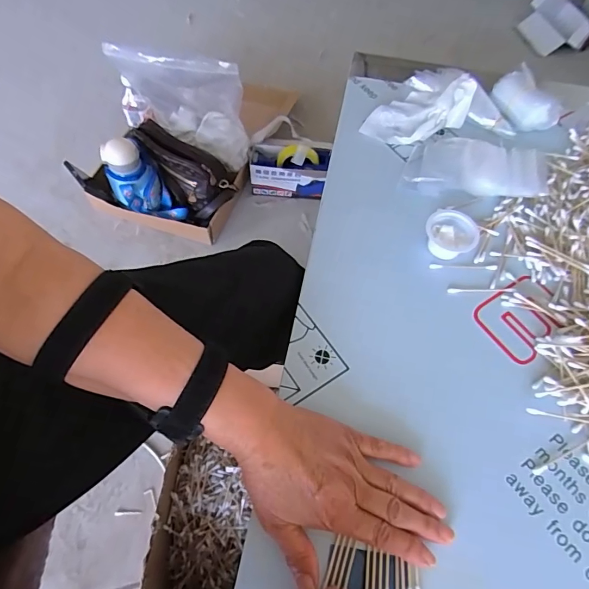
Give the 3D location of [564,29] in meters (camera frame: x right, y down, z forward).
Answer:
(0.918, -0.901, 1.410)

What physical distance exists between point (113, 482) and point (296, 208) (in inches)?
28.74

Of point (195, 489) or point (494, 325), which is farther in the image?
point (195, 489)

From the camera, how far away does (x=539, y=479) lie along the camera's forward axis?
344mm

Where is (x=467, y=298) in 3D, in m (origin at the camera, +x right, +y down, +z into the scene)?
(0.179, 0.004, 0.427)

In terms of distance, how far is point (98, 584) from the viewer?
66.5 centimetres

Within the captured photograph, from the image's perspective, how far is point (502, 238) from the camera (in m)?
0.456

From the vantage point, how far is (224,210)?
3.519ft

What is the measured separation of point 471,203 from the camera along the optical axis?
1.585 feet

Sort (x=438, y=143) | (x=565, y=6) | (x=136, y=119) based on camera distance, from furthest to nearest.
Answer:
(x=565, y=6), (x=136, y=119), (x=438, y=143)

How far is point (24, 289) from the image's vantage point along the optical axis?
246 millimetres

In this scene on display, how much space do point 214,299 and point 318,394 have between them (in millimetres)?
135

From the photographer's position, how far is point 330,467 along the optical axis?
0.316 metres

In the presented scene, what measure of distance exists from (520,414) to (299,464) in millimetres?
206

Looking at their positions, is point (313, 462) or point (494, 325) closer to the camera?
point (313, 462)

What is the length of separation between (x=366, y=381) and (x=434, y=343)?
0.080 metres

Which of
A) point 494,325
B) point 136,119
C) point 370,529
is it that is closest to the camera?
point 370,529

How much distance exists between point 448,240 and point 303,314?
0.564ft

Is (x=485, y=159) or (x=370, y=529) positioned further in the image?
(x=485, y=159)

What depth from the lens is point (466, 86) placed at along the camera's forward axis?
489mm

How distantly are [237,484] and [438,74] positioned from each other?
2.172 feet

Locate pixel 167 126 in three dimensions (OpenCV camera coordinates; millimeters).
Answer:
(-298, -396, 991)

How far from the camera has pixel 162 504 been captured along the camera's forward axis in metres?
0.603
